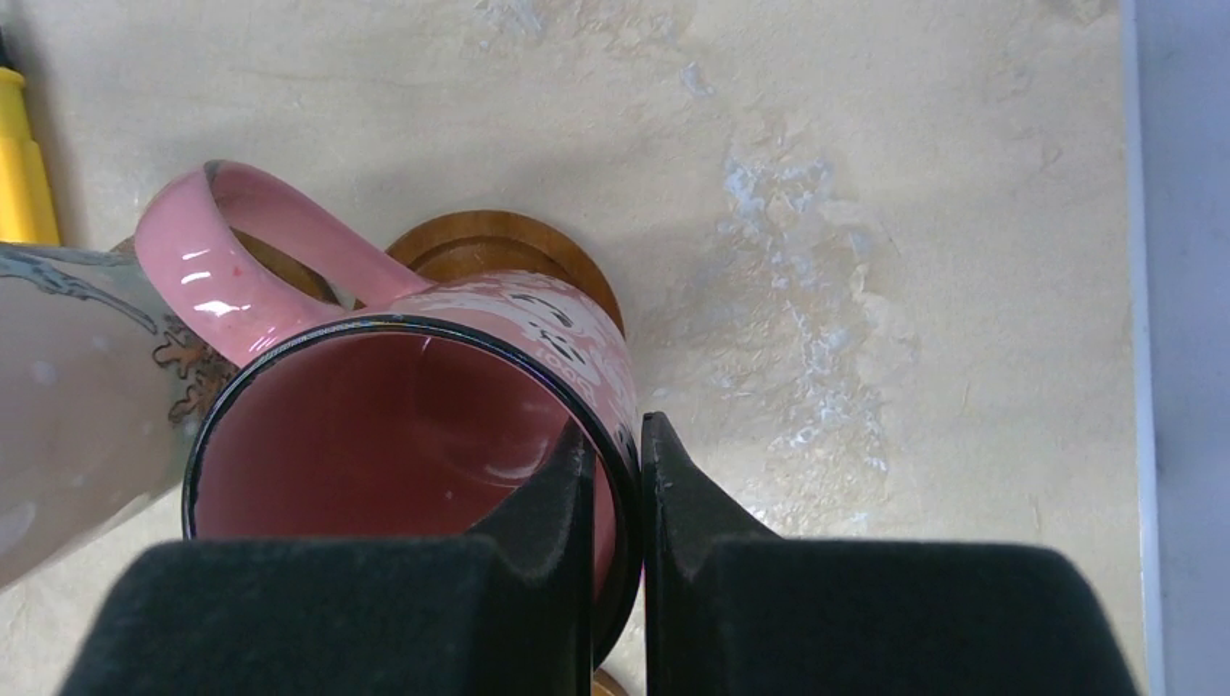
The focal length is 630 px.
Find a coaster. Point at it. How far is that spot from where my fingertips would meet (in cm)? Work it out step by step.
Where the fingertips would meet: at (619, 422), depth ≈ 15.0 cm
Coaster: at (502, 247), depth ≈ 24.2 cm
Forward = object depth − fingertip depth = 24.2 − 15.0 = 9.2 cm
Right of the fingertips ≈ -4.6 cm
Down from the fingertips ≈ -5.8 cm
Total distance = √(forward² + right² + down²) = √(9.2² + (-4.6)² + (-5.8)²) = 11.8 cm
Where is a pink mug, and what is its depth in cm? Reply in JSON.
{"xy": [419, 437], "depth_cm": 17.1}
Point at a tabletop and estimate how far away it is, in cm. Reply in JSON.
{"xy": [871, 218], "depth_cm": 25.2}
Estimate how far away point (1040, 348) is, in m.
0.260
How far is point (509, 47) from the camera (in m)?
0.243
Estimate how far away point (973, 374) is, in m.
0.261
